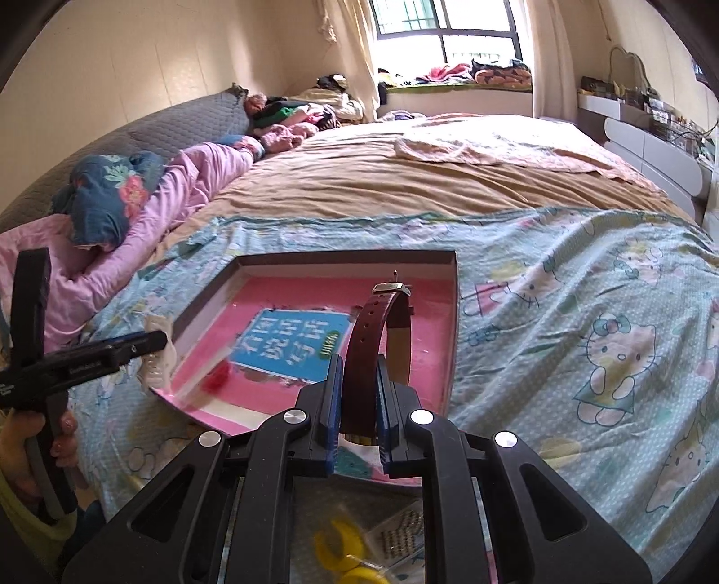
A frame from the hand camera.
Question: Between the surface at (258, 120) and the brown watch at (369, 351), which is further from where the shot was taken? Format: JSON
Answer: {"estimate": "surface at (258, 120)"}

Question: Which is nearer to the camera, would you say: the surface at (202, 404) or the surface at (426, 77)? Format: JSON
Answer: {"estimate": "surface at (202, 404)"}

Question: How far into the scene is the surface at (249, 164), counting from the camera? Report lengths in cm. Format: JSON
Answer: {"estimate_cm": 115}

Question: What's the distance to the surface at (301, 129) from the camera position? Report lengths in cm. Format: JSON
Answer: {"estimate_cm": 144}

